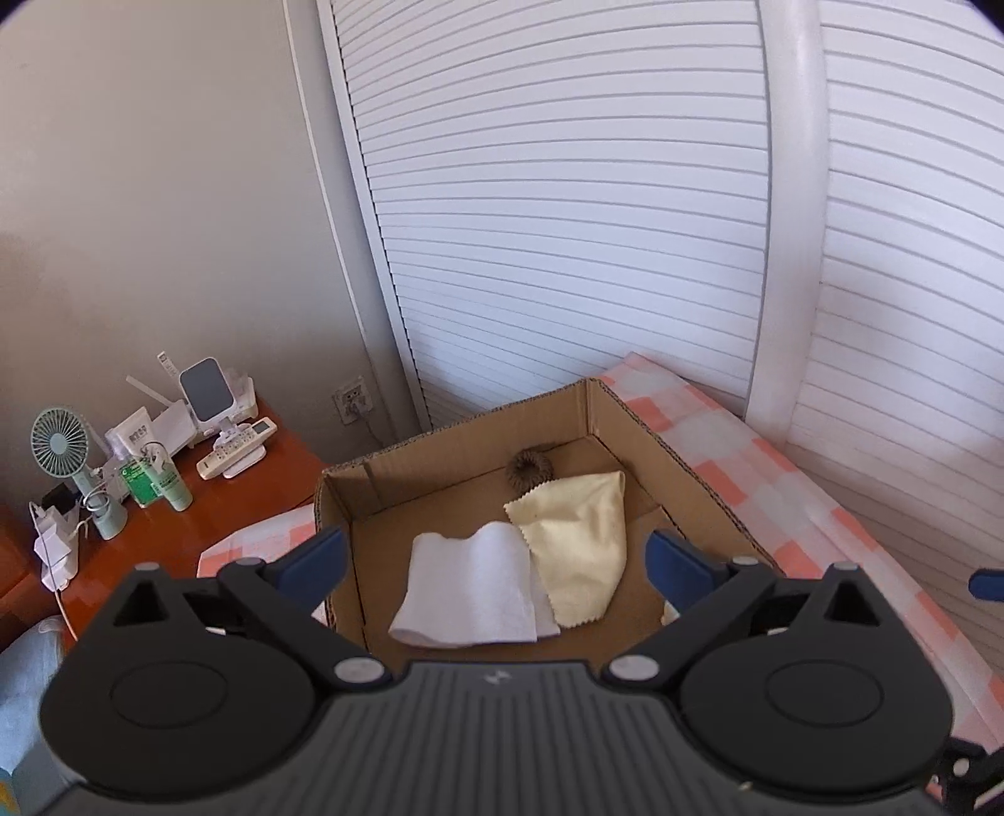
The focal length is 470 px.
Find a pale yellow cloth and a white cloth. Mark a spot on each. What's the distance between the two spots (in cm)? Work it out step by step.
Pale yellow cloth: pixel (581, 547), depth ≈ 31.9 cm
White cloth: pixel (471, 590), depth ≈ 30.1 cm
Difference across the image ≈ 8.1 cm
Depth difference = 31.9 - 30.1 = 1.8 cm
Total distance = sqrt(difference across the image^2 + depth difference^2) = sqrt(8.1^2 + 1.8^2) = 8.3 cm
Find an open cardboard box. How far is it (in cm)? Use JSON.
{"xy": [647, 434], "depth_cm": 33.8}
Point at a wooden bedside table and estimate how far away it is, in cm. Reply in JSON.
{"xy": [189, 534], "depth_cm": 49.9}
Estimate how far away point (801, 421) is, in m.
0.392
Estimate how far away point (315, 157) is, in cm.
73.3
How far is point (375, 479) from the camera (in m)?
0.380
